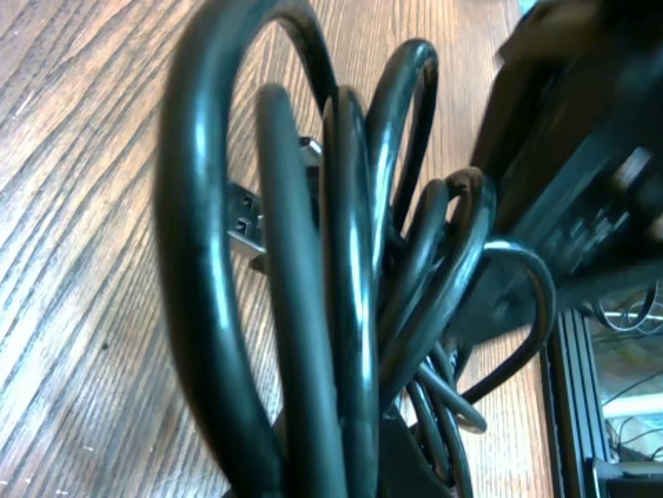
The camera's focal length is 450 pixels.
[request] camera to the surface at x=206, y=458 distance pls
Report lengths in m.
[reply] About 0.166 m from the camera.
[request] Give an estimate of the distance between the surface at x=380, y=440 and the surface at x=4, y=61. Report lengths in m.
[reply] Around 0.188 m, point to point.
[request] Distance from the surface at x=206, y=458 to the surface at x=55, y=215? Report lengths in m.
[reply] roughly 0.103 m
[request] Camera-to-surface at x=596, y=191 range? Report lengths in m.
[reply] That's 0.108 m.
